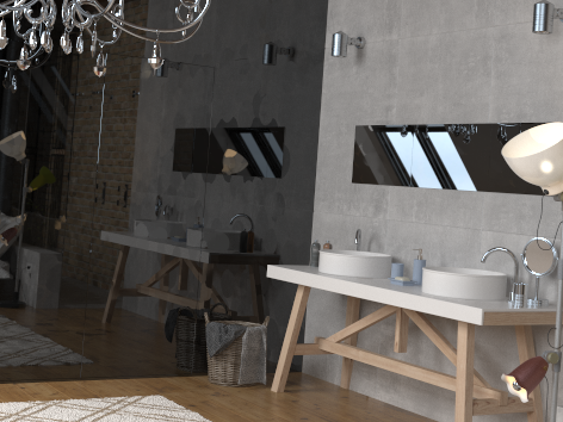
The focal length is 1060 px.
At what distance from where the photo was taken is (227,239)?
275 inches

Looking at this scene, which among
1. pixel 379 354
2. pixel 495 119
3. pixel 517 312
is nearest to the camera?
pixel 517 312

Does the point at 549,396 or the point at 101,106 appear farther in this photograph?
the point at 101,106

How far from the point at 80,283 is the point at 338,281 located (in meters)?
1.61

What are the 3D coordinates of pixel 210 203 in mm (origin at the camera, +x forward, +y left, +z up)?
(6894, 460, 53)

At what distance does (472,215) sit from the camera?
5.88 m

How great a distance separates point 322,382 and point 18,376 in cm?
195

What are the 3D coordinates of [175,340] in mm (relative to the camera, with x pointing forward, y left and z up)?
(6832, 671, -820)

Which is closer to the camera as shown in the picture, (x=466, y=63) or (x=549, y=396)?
(x=549, y=396)

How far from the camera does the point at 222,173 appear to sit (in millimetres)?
6926

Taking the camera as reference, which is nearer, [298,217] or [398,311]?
[398,311]

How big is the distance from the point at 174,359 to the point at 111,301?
0.59 meters

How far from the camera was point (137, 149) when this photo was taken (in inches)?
260

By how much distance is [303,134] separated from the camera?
7.23 m

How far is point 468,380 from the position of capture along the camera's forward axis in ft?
16.9

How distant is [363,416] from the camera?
606 centimetres

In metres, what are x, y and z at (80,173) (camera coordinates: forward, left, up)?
(6.44, 1.22, 0.23)

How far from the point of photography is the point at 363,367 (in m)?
6.71

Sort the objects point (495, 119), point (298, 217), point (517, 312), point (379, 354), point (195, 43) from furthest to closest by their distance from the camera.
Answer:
point (298, 217), point (195, 43), point (379, 354), point (495, 119), point (517, 312)

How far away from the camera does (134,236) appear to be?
21.8 feet

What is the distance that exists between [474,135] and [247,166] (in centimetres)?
173

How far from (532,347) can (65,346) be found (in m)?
2.79

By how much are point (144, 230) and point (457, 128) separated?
6.77 ft
